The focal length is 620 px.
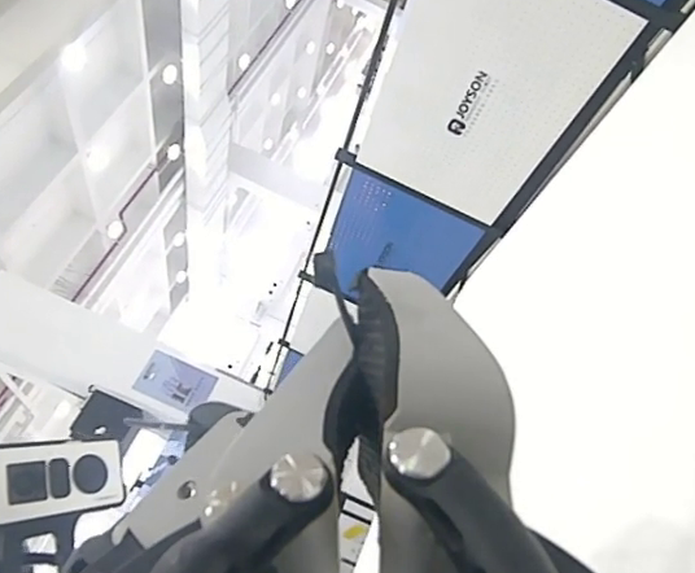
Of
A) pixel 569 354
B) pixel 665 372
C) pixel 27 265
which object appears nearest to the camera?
pixel 665 372

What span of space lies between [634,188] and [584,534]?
0.721 feet

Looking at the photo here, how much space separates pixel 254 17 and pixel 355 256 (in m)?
5.548

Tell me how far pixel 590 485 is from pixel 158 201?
26.622ft

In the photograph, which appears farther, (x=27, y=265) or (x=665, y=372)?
(x=27, y=265)

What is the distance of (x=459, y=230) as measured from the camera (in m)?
3.268

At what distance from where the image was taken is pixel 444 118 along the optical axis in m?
2.769

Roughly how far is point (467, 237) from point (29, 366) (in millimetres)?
3760

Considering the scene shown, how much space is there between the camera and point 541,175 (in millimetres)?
2833

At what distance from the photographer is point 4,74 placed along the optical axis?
5.507 metres

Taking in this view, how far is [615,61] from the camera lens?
7.620 ft

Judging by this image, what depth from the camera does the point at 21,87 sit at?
5.606m

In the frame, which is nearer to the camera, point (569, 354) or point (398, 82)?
point (569, 354)

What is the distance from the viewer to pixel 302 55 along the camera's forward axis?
795.1 centimetres

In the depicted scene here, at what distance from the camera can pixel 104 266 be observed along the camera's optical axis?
7.585m

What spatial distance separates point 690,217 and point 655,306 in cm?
4.8

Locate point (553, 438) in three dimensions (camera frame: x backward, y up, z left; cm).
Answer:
(-30.8, -8.4, -11.4)

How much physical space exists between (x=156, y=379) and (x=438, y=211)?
2962 mm

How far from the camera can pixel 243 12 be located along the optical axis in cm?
794.8

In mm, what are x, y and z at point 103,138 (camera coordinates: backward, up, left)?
(-7337, 1765, 2894)

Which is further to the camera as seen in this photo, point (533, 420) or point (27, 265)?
point (27, 265)

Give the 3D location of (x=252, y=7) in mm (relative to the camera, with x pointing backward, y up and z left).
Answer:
(-7998, 3630, 1172)

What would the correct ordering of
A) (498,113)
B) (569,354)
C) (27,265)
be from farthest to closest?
1. (27,265)
2. (498,113)
3. (569,354)
